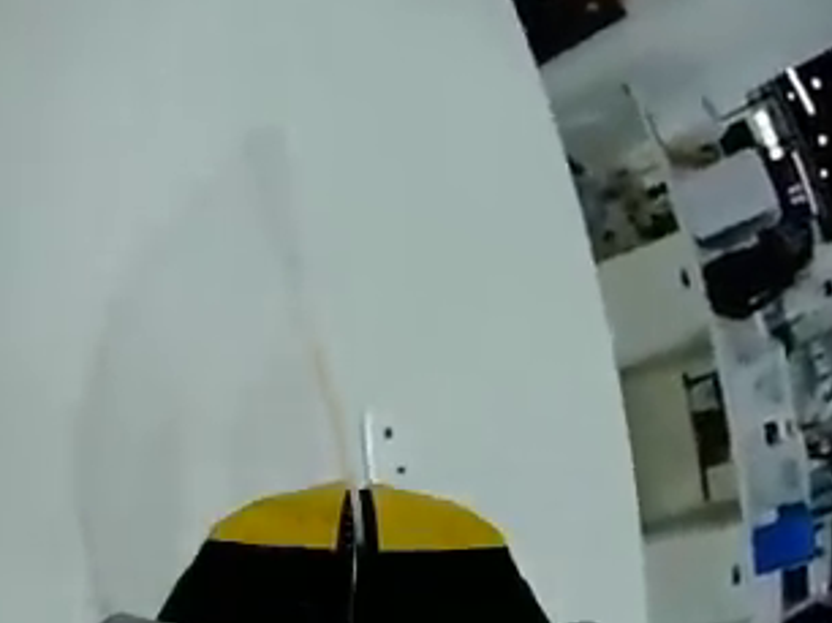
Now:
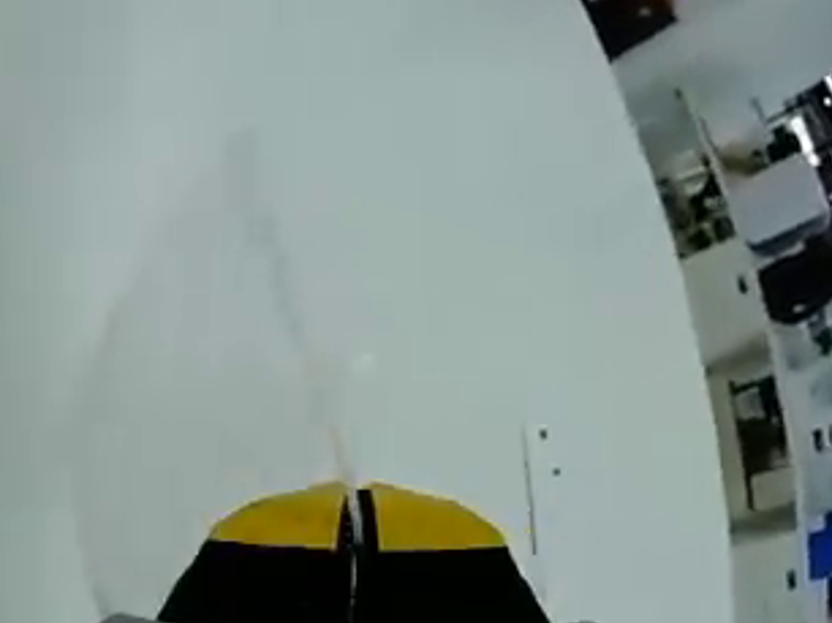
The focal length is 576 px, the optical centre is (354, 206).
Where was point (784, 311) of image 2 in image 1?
[734, 305]
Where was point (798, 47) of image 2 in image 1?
[752, 42]
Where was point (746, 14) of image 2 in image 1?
[698, 10]
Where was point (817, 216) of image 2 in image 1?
[766, 211]
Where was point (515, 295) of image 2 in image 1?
[371, 299]
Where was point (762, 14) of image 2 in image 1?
[715, 10]
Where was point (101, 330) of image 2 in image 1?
out of view
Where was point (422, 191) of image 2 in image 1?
[272, 201]
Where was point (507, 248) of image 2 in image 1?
[367, 253]
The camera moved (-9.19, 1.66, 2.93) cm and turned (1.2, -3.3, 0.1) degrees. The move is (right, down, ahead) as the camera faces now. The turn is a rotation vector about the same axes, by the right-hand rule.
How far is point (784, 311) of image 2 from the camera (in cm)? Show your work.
Same point in image 1: (734, 305)
Lens distortion: too large to triangulate
Depth ≈ 176.9 cm
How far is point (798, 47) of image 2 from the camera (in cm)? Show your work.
Same point in image 1: (752, 42)
Lens distortion: too large to triangulate
Depth ≈ 214.7 cm
